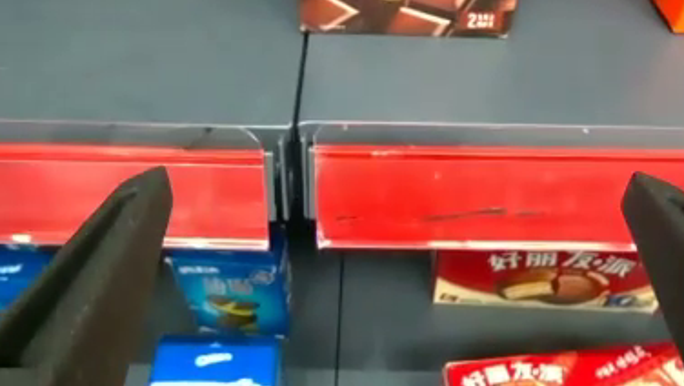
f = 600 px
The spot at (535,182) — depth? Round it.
Estimated at 22 cm.
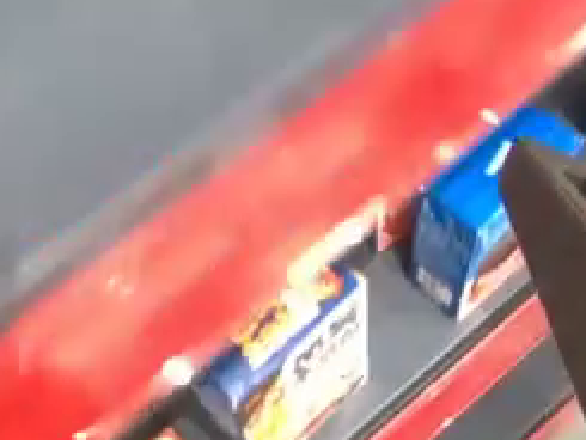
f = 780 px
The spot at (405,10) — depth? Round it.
Estimated at 21 cm.
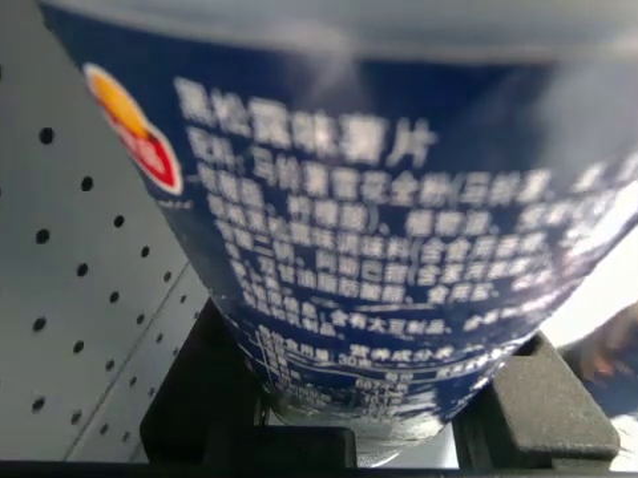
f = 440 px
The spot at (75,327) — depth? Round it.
Estimated at 17 cm.
